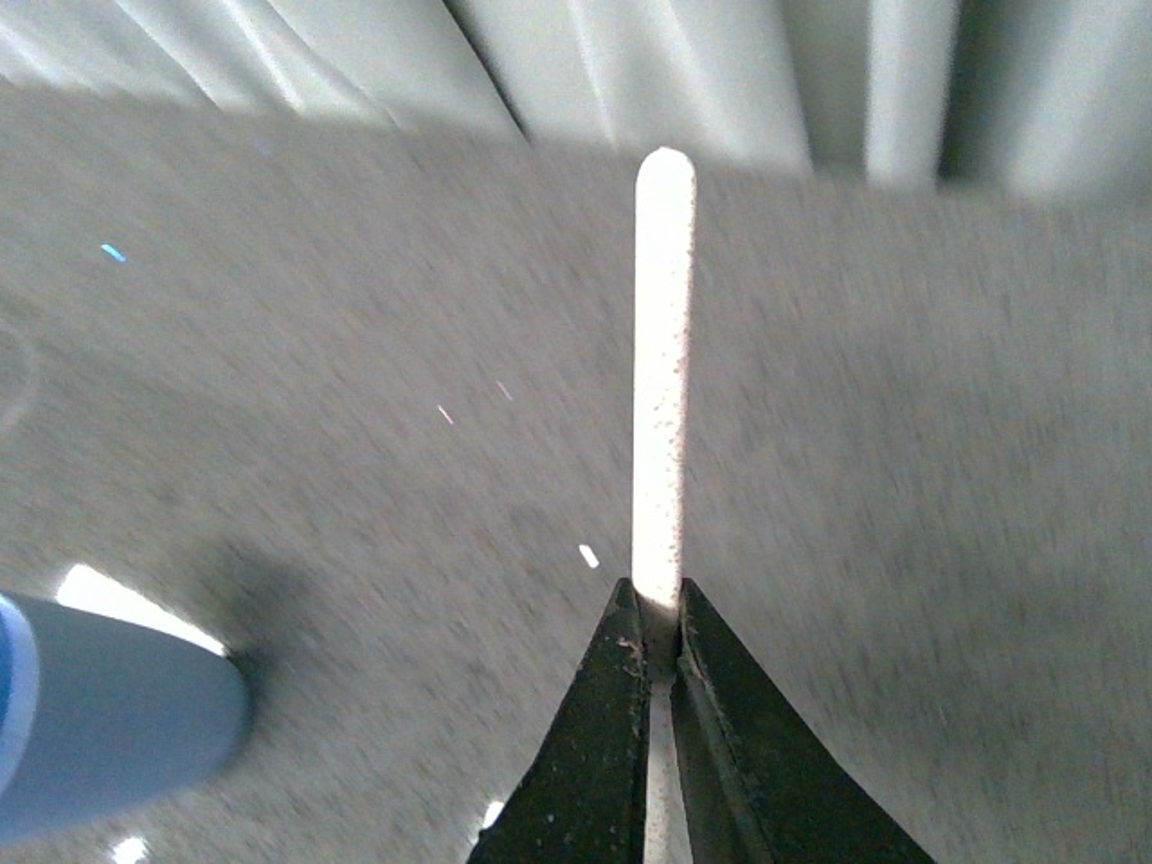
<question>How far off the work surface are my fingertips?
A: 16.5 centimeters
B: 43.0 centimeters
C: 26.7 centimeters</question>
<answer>A</answer>
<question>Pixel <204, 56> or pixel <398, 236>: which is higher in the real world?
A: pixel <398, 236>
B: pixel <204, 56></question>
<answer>B</answer>
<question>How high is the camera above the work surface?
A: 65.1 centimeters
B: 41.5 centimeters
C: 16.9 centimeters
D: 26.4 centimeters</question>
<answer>D</answer>
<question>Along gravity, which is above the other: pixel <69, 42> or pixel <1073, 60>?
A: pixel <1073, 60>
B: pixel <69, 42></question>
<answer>B</answer>
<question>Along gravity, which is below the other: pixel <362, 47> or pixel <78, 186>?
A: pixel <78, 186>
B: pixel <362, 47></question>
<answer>A</answer>
